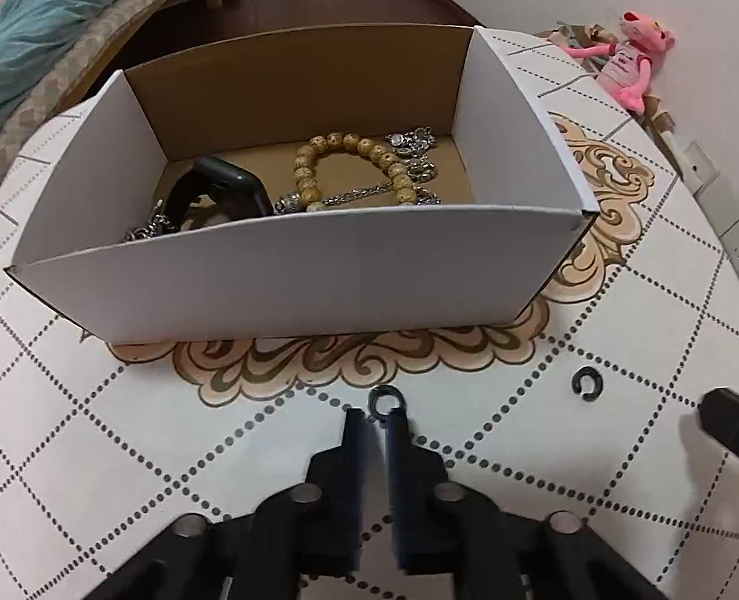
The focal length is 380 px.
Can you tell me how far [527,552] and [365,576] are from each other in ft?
0.220

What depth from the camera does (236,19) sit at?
134.8cm

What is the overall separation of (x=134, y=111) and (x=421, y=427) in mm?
200

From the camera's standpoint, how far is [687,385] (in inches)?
5.08

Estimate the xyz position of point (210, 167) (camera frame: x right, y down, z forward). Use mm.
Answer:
(-66, -56, 140)

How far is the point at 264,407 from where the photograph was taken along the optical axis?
0.427ft

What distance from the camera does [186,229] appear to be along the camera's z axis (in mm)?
166

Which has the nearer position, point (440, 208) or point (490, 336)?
point (440, 208)

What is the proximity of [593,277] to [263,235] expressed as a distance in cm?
14.9

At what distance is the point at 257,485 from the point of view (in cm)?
11.7

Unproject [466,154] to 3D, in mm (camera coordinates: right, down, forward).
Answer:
(49, -74, 176)

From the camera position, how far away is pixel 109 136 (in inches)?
5.11

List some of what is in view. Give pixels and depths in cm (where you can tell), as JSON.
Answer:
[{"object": "bead bracelet", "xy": [351, 162]}, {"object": "black watch", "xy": [220, 189], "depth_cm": 14.3}, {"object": "dark ring", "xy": [386, 399]}, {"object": "patterned table", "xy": [63, 455], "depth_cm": 11.6}, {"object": "pink plush toy", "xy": [629, 61], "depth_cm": 46.9}, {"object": "white box", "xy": [278, 271], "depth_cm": 9.9}]

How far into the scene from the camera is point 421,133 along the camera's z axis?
7.43 inches

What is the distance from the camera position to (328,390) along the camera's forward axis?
0.438 feet

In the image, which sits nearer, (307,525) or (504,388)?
(307,525)

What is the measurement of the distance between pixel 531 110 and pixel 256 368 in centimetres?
13.4
